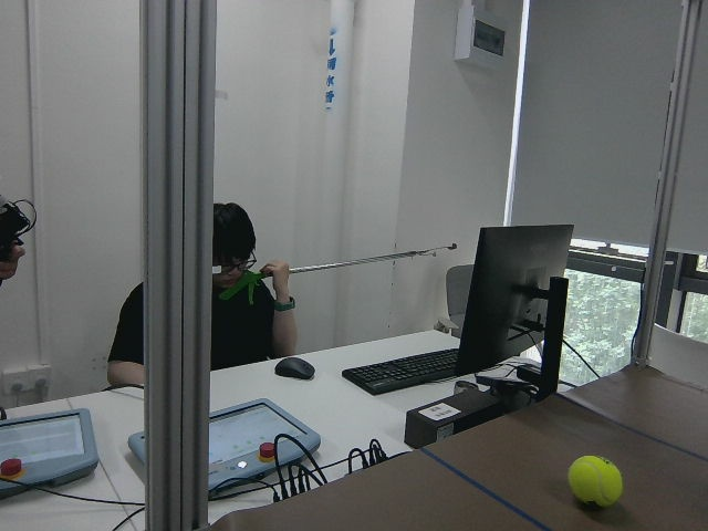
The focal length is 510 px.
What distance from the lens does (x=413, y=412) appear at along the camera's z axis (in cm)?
97.7

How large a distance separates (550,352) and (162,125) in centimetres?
86.7

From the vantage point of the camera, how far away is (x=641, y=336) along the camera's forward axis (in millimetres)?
1160

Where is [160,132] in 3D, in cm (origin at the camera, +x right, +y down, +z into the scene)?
(-16.3, -11.5, 43.4)

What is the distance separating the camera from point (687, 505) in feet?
2.272

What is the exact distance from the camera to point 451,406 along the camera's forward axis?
1.007 m

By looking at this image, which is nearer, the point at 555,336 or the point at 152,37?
the point at 152,37

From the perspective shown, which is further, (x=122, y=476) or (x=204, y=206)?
(x=122, y=476)

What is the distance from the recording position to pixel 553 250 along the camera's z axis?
47.18 inches

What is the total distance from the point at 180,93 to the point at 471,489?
599 millimetres

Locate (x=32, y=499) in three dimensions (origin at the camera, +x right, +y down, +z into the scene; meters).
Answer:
(-0.473, 0.341, 0.750)

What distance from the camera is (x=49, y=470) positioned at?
787 millimetres

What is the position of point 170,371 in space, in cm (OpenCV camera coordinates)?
(-17.5, 9.9, 49.2)

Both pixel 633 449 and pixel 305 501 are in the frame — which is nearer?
pixel 305 501

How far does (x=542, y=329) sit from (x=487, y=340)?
25.0 centimetres

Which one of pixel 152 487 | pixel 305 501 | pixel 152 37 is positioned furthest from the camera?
pixel 305 501

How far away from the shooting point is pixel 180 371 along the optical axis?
1.628ft

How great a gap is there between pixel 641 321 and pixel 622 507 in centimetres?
58.9

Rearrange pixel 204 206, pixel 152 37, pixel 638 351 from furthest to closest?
pixel 638 351
pixel 204 206
pixel 152 37

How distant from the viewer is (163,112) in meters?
0.431

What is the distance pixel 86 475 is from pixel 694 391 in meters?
1.172

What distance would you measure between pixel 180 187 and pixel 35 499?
0.599 metres

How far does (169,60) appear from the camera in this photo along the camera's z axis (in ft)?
1.389
